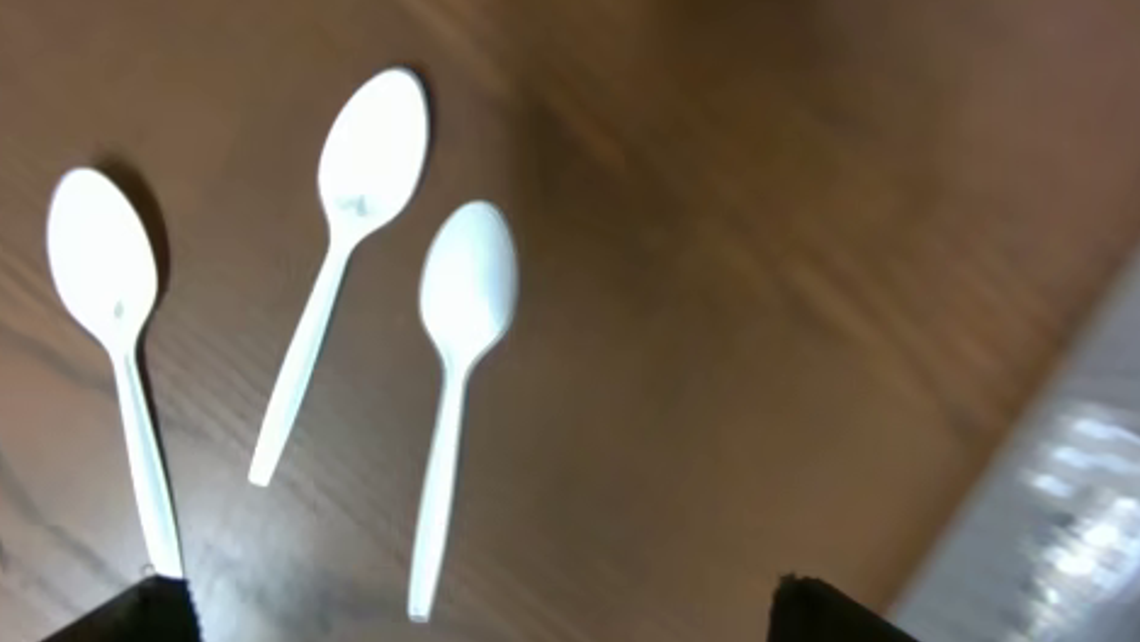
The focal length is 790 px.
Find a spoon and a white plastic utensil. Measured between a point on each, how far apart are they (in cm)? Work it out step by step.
Spoon: pixel (375, 149), depth ≈ 30.3 cm
White plastic utensil: pixel (472, 258), depth ≈ 31.1 cm
Difference across the image ≈ 5.6 cm
Depth difference = 31.1 − 30.3 = 0.8 cm
Distance = √(difference across the image² + depth difference²) = √(5.6² + 0.8²) = 5.7 cm
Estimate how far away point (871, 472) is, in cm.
33.4
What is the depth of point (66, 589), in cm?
30.8
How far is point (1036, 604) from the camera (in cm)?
33.8
